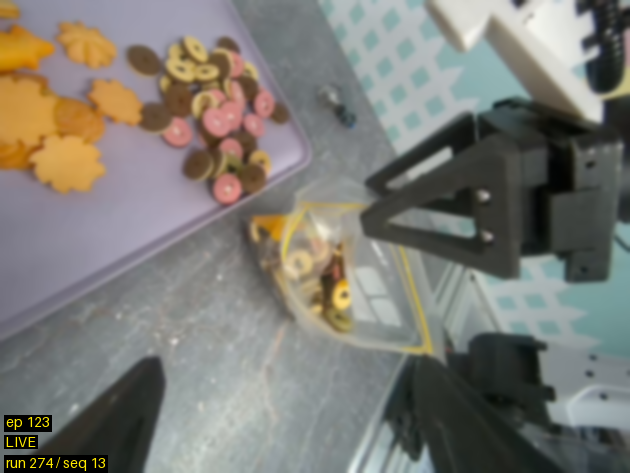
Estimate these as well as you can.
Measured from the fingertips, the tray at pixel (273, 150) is 11.9 inches away.
